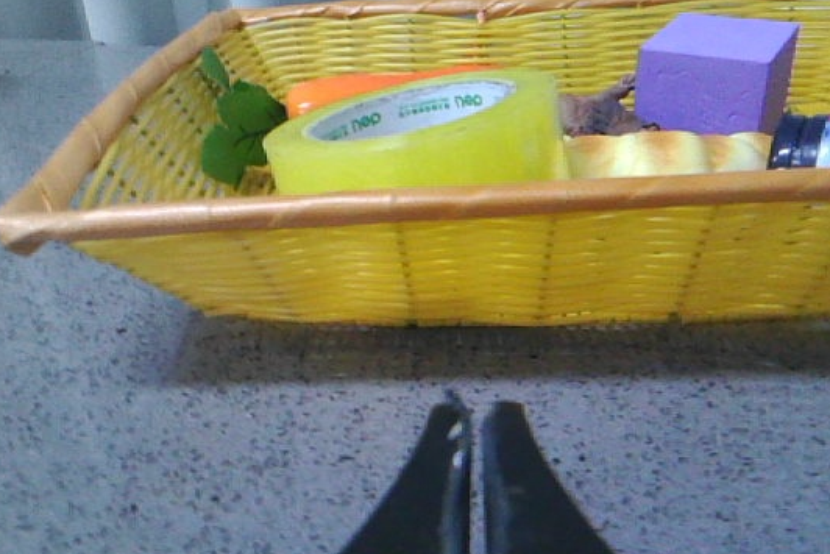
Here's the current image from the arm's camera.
To bring the tool in line with the yellow basket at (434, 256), nudge it left.
To bring the tool in line with the tape, nudge it left.
Counting only the direction the gripper points, the yellow basket is ahead of the jaw tips by 12cm.
Only counting the approach direction, the tape is forward of the fingertip plane by 15cm.
